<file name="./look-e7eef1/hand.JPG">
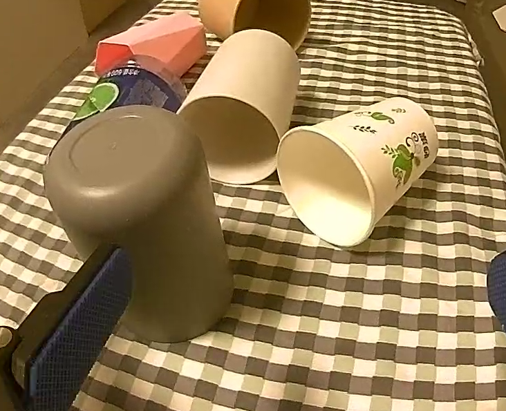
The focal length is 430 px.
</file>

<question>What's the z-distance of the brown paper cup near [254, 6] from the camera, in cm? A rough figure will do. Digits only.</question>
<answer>40</answer>
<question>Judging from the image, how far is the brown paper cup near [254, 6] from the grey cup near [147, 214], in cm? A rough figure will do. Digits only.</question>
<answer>32</answer>
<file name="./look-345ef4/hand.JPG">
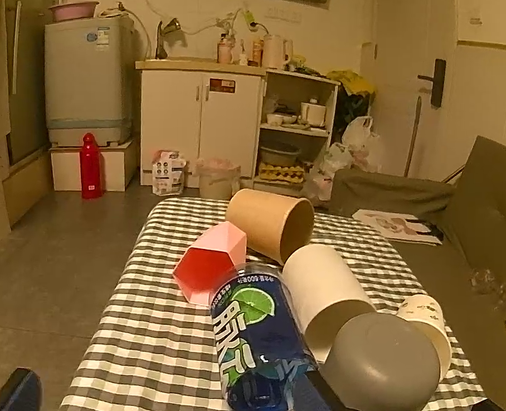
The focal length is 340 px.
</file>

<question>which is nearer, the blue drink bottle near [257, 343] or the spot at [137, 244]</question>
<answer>blue drink bottle near [257, 343]</answer>
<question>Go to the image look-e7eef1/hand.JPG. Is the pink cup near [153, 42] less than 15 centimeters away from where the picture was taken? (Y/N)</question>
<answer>N</answer>
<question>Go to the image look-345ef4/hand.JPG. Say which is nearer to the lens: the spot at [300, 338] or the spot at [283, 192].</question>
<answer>spot at [300, 338]</answer>
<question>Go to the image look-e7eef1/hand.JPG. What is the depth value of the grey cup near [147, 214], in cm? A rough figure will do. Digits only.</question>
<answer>15</answer>
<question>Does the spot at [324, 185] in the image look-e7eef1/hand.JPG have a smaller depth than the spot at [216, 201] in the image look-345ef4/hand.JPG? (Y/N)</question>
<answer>Y</answer>
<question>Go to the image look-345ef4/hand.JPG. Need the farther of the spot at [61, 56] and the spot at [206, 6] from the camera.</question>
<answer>spot at [206, 6]</answer>
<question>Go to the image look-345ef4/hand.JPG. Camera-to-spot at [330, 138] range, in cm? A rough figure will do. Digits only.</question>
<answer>225</answer>
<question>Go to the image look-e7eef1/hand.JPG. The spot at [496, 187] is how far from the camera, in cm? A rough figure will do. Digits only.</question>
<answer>26</answer>
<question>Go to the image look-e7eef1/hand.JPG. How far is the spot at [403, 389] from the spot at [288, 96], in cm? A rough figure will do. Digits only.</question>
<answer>19</answer>
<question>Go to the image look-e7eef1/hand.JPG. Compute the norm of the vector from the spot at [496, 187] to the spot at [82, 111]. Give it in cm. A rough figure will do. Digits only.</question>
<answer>28</answer>
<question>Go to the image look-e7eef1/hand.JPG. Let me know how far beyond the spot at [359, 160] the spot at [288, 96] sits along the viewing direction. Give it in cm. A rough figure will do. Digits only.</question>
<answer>7</answer>
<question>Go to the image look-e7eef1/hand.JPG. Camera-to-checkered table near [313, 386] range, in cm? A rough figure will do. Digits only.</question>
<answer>19</answer>
